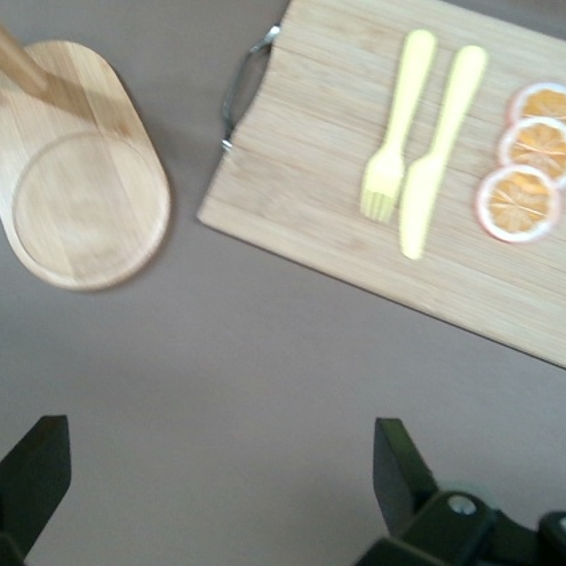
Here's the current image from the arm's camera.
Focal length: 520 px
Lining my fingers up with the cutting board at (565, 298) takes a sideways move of 23.6 centimeters right.
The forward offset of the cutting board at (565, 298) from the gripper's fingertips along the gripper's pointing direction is 21.1 centimeters.
